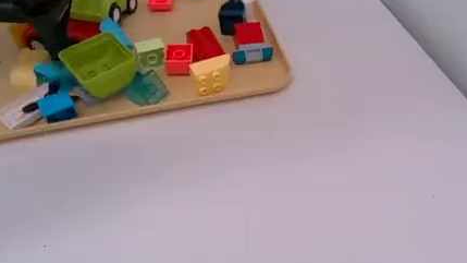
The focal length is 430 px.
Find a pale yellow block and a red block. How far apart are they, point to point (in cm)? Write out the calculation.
Pale yellow block: at (210, 72), depth ≈ 46.7 cm
Red block: at (179, 55), depth ≈ 49.9 cm
Gap across the image ≈ 4.8 cm
Depth gap = 49.9 - 46.7 = 3.2 cm
Distance = √(gap across the image² + depth gap²) = √(4.8² + 3.2²) = 5.8 cm
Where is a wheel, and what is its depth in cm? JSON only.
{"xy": [132, 3], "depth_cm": 57.8}
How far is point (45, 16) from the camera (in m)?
0.41
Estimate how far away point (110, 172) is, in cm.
41.9
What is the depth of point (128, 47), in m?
0.49
